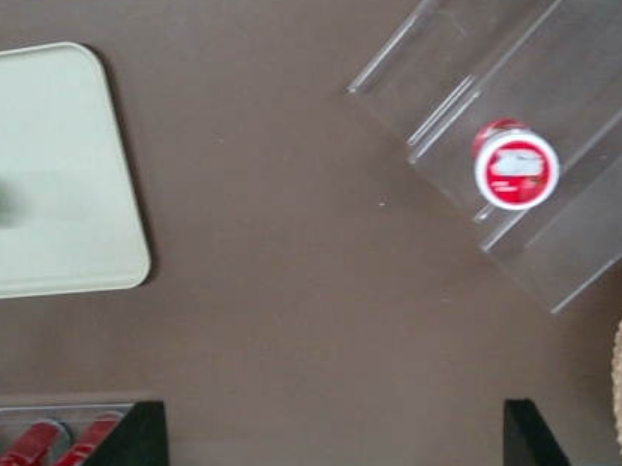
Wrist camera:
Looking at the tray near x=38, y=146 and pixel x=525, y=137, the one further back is the tray near x=38, y=146.
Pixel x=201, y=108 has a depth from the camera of 59.2 cm.
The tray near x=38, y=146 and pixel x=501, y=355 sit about 54.5 cm from each other.
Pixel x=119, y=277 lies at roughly 67.4 cm from the camera.
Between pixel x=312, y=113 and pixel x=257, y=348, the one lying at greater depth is pixel x=257, y=348.
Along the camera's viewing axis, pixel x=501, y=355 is 61.3 cm out.
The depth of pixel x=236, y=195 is 61.5 cm.
